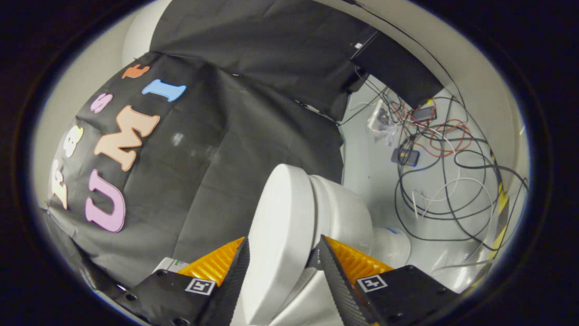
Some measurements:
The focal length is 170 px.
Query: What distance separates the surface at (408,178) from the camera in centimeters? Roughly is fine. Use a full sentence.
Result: From where the picture was taken, the surface at (408,178) is about 45 centimeters away.
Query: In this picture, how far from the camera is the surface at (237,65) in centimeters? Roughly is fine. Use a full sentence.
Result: The distance from the camera to the surface at (237,65) is 89 centimeters.
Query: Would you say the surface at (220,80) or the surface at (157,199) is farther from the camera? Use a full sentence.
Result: From the camera's viewpoint, the farther of the surface at (220,80) and the surface at (157,199) is the surface at (220,80).
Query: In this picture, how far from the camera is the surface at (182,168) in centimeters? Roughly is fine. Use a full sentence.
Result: The surface at (182,168) sits 66 centimeters from the camera.
